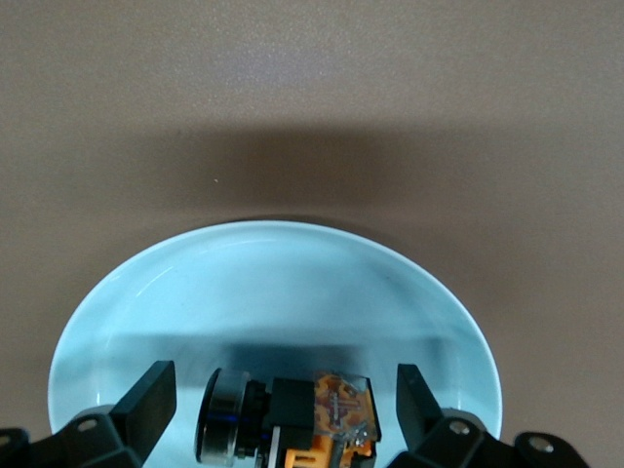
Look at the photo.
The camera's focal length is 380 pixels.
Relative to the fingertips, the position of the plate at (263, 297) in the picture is higher.
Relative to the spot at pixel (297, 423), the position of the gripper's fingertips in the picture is higher.
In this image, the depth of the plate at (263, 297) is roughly 6.1 inches.
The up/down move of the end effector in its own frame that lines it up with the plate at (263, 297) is 1.4 inches up.
